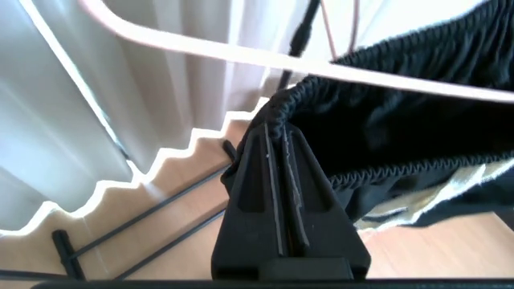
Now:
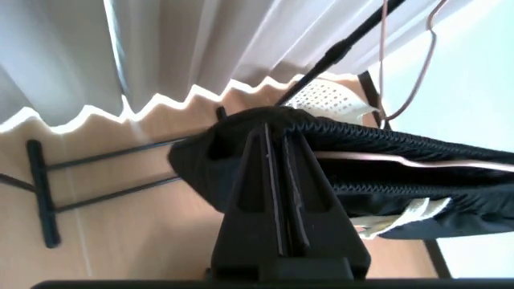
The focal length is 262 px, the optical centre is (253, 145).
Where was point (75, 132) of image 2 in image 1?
[95, 211]
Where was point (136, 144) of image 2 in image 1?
[155, 204]
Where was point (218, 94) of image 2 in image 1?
[219, 129]
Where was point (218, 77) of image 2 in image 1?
[212, 113]
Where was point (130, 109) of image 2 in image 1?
[139, 171]
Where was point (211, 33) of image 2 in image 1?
[188, 73]
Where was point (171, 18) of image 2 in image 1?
[143, 71]
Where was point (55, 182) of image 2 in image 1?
[86, 265]
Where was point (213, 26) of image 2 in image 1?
[187, 66]
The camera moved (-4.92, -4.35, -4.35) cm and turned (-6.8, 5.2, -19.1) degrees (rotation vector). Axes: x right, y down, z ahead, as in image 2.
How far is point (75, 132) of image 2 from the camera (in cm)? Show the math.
In image 1: (95, 211)
Lens distortion: small
Without the rotation = (95, 211) rotated by (6.8, -5.2, 19.1) degrees = (54, 121)
Disparity in x = 54 - 75 = -21 px
Pixels from centre = 54 - 253 = -199 px
Depth = (focal length * move right - pixels from centre * move ahead) / disparity = (262 * (-4.92) - (-199) * (-4.35)) / (-21) = (-1289.04 - 865.65) / (-21) = -2154.69 / (-21) = 102.6 cm
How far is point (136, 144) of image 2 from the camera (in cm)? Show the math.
In image 1: (155, 204)
Lens distortion: small
Without the rotation = (155, 204) rotated by (6.8, -5.2, 19.1) degrees = (119, 134)
Disparity in x = 119 - 136 = -17 px
Pixels from centre = 119 - 253 = -134 px
Depth = (focal length * move right - pixels from centre * move ahead) / disparity = (262 * (-4.92) - (-134) * (-4.35)) / (-17) = (-1289.04 - 582.9) / (-17) = -1871.94 / (-17) = 110.1 cm
